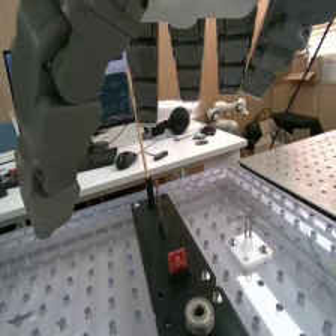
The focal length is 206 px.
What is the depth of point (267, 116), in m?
3.176
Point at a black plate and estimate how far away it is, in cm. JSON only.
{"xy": [167, 233], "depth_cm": 28.5}
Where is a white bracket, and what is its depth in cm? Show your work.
Location: (249, 252)
Opposite edges: (235, 258), (262, 241)
Size in the image = √((262 - 235)² + (258 - 241)²) = 32 px
Actual size ≈ 3.8 cm
Depth = focal length · actual size / size in the image = 206 · 3.8 / 32 = 24.5 cm
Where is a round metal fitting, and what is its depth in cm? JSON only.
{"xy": [200, 314], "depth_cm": 17.3}
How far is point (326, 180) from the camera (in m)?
0.350
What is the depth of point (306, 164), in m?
0.411
